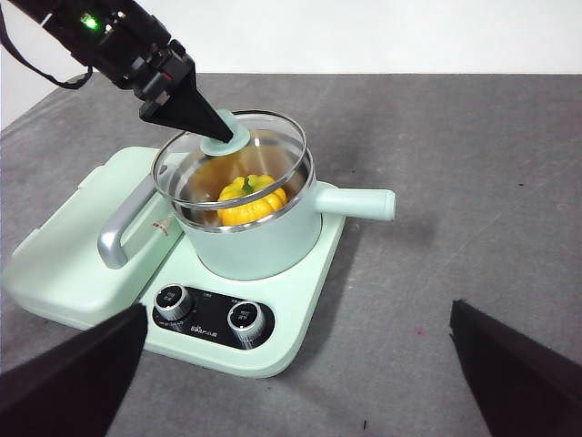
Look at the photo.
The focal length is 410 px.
Seen from the wrist camera, if the pumpkin at [252, 206] were carried over to a box held by the gripper, which way would the pumpkin at [252, 206] move, left or right? right
In the unaltered camera image, is the pumpkin at [252, 206] to the right or left of the gripper? left
